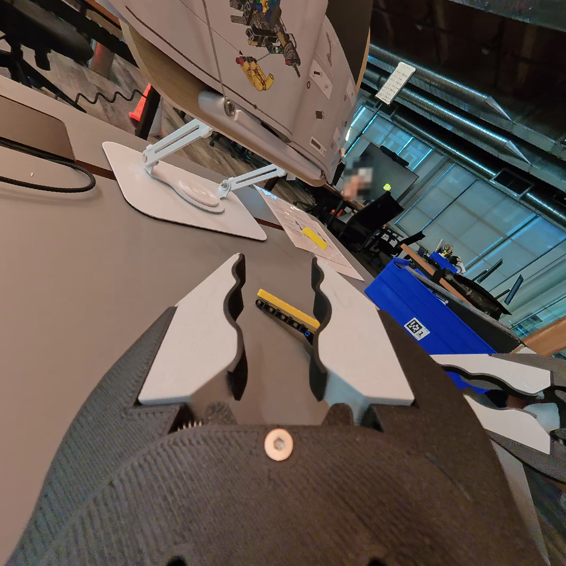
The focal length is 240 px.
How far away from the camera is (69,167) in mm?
246

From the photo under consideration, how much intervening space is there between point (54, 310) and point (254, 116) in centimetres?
22.2

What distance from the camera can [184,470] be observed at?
0.046 meters

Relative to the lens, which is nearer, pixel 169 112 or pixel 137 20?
pixel 137 20

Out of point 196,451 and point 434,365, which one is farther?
point 434,365

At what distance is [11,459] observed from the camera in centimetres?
9.7

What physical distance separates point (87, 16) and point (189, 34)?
154.7cm

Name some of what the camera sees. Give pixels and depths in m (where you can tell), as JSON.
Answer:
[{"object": "white stand", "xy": [183, 202], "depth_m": 0.331}, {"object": "black cable", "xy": [47, 188]}, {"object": "blue bin", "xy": [429, 321], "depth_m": 0.482}, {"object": "open instruction booklet", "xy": [260, 61], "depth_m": 0.205}]

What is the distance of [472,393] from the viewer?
16.57 inches

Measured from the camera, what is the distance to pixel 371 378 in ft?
0.223

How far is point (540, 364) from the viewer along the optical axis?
21.0 centimetres

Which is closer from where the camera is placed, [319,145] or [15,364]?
[15,364]

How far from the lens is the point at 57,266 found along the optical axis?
16.6 cm

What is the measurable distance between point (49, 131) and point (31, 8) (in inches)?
80.11

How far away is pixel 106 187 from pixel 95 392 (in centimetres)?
27.6

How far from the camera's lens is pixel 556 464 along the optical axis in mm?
173

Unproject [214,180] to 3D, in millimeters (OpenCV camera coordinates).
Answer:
(-138, -207, 481)

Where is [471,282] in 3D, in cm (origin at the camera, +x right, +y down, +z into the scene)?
(117.5, -0.1, 148.2)
